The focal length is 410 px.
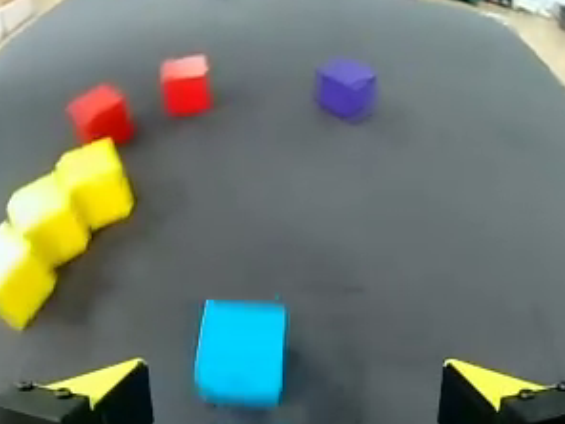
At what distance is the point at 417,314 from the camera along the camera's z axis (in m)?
0.180

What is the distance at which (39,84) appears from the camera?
1.008 feet

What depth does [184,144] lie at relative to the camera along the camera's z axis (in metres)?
0.254

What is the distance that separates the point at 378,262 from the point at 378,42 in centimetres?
27.6

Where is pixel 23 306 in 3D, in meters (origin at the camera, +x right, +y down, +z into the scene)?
(-0.122, 0.043, 0.157)

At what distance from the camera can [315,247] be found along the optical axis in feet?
0.669

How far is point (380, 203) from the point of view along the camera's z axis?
22.7 centimetres

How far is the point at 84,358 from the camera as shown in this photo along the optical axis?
15.5cm

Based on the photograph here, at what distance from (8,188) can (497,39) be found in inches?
21.84

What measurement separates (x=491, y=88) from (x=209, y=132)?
0.887 feet

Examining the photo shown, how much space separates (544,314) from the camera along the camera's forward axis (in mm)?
179

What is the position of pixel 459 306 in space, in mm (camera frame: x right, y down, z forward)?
(87, 47, 183)

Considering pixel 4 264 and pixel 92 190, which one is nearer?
pixel 4 264

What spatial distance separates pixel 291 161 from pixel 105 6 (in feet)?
1.272

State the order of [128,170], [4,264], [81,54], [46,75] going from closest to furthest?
[4,264] < [128,170] < [46,75] < [81,54]

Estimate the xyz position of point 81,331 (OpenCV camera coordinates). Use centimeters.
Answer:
(-9.3, 5.4, 16.3)

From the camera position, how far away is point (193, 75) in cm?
25.8

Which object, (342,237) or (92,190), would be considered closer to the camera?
(92,190)

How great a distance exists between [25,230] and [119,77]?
195 mm

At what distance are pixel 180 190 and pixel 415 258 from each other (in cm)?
13.5

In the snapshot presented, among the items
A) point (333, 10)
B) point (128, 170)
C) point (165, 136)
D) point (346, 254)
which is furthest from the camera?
point (333, 10)

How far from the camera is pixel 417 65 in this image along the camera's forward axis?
13.91 inches

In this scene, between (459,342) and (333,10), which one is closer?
(459,342)
